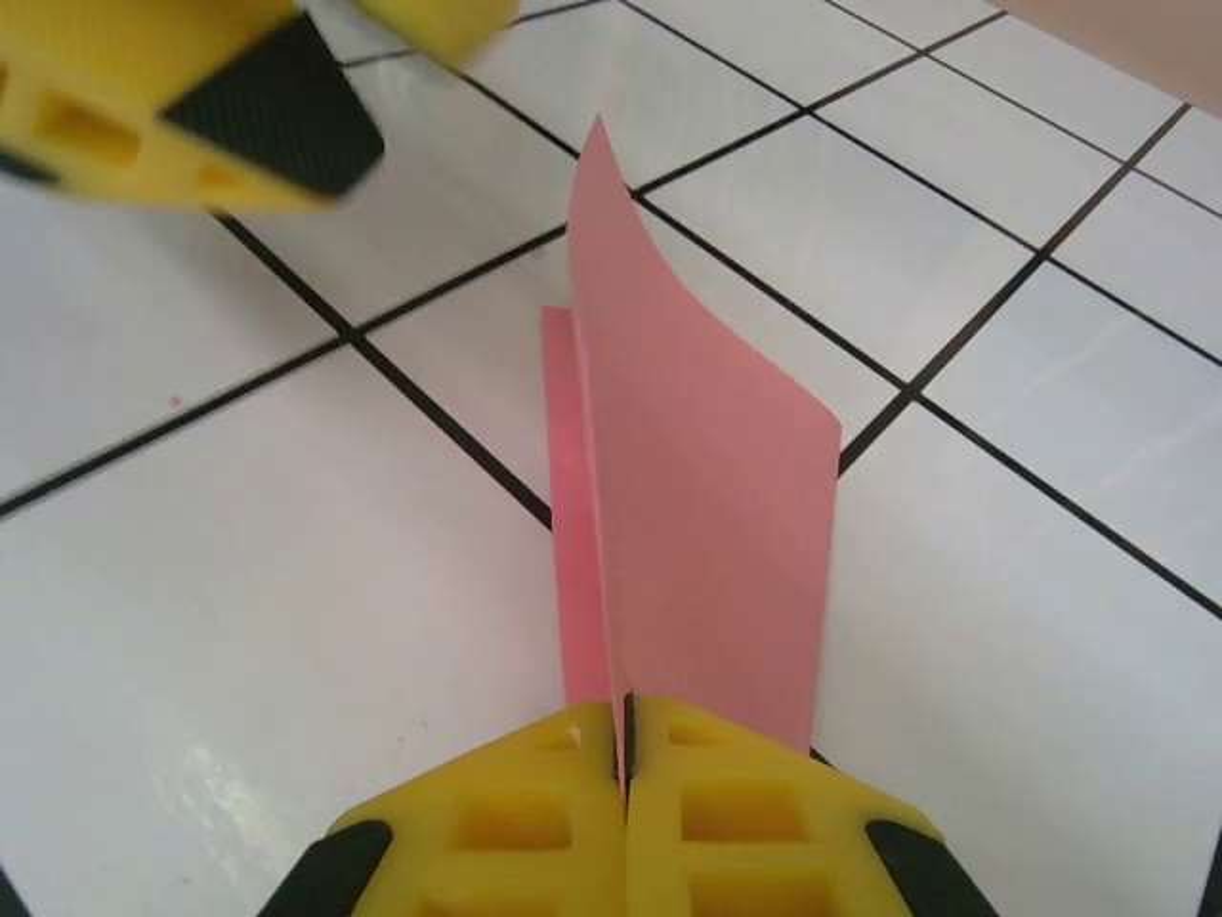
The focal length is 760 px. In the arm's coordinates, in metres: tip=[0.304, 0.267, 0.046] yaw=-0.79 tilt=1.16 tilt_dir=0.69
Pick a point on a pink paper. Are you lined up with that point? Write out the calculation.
Pink paper: at (697, 497)
Where the gripper would land if it went straight down: (580, 824)
Gap right in the image: about 0.023 m
Gap up in the image: about 0.064 m
Image right, in the arm's axes = (cos(yaw), sin(yaw)) = (cos(-0.79), sin(-0.79)) = (0.704, -0.710)
Image up, in the arm's axes = (-sin(yaw), cos(yaw)) = (0.710, 0.704)
Move = gap right * image right + gap up * image up = 0.023 * (0.704, -0.710) + 0.064 * (0.710, 0.704) = (0.062, 0.029) m
Target = tip + move = (0.304, 0.267) + (0.062, 0.029) = (0.366, 0.296) m
Distance to move = sqrt(0.062^2 + 0.029^2) = 0.068 m
Lined up (within 0.02 m)? 0.068 >= 0.02, so no
